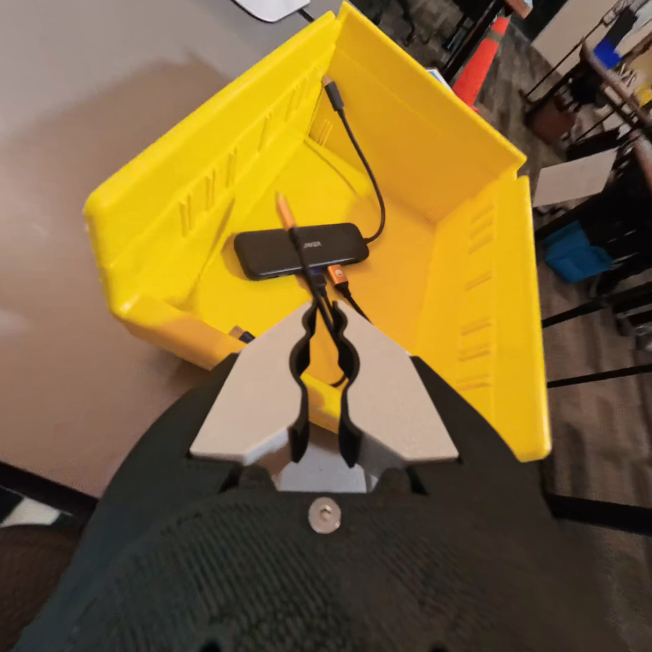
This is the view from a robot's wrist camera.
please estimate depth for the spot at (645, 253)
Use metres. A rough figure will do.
The spot at (645, 253) sits about 1.77 m away.
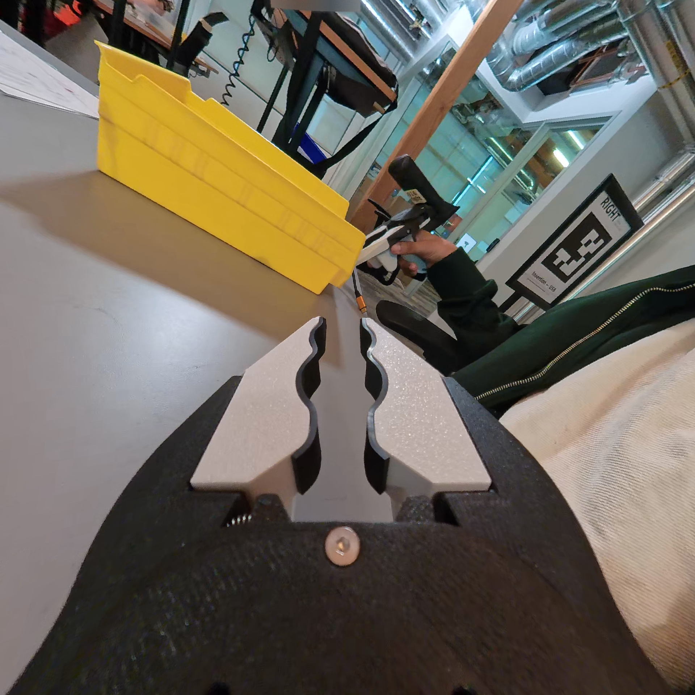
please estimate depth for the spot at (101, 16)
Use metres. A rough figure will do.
The spot at (101, 16) sits about 2.06 m away.
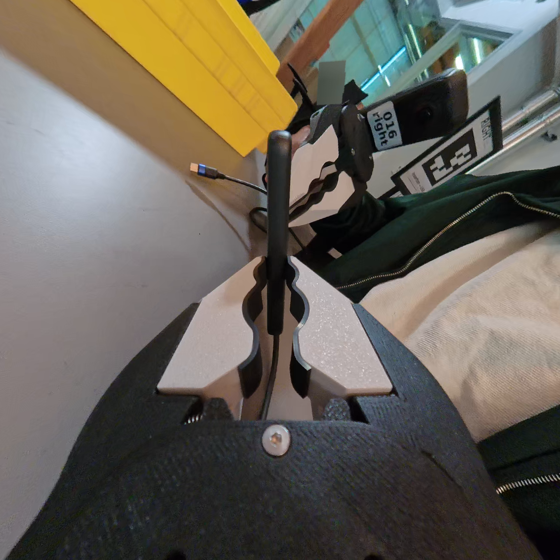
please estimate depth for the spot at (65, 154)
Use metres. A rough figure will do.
The spot at (65, 154) sits about 0.15 m away.
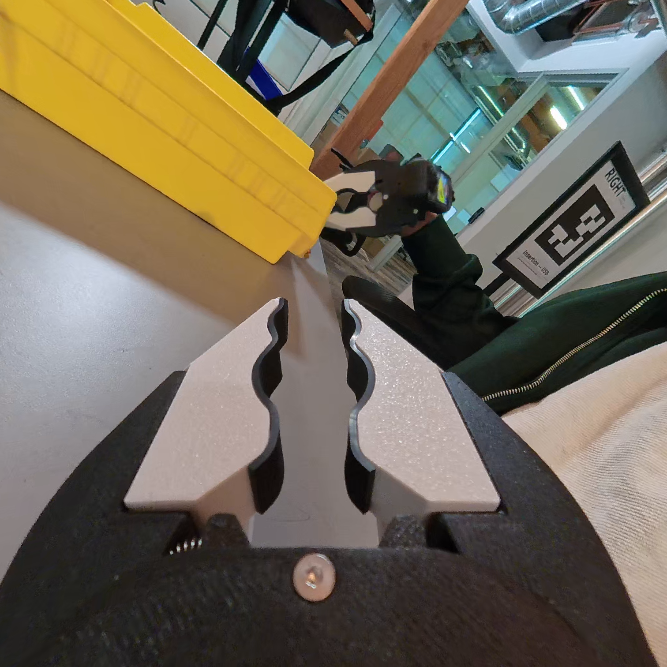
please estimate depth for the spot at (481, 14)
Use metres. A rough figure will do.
The spot at (481, 14) sits about 3.43 m away.
